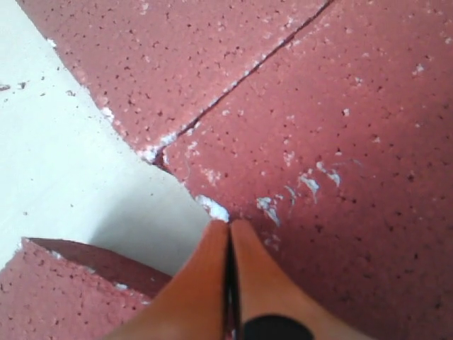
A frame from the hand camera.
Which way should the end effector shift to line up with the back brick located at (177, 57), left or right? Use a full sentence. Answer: To center on the back brick located at (177, 57), the arm must translate left.
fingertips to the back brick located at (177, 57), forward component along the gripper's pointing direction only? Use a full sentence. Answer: Looking down the gripper's axis, the fingertips are behind the back brick located at (177, 57) by 0.052 meters.
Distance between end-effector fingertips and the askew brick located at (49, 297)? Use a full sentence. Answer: Right now, the askew brick located at (49, 297) is 0.073 meters from the gripper tips.
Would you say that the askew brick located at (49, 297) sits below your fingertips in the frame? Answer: Yes.
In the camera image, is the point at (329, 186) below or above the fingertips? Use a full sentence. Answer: The point at (329, 186) appears above the fingertips in the camera image.
